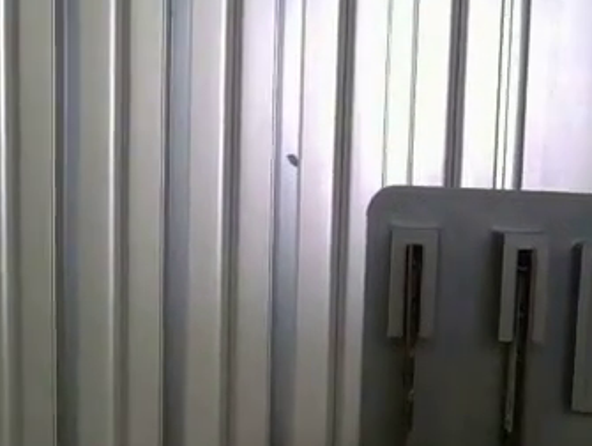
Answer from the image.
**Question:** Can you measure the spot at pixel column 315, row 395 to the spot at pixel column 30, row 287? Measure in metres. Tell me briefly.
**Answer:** Somewhere around 0.112m.

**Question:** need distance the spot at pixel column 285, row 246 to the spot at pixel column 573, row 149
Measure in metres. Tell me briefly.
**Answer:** ~0.109m

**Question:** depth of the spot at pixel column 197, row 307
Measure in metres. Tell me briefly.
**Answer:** The spot at pixel column 197, row 307 sits about 0.262m away.

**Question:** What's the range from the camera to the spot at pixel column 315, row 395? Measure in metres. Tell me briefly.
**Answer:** Roughly 0.256m from the viewpoint.

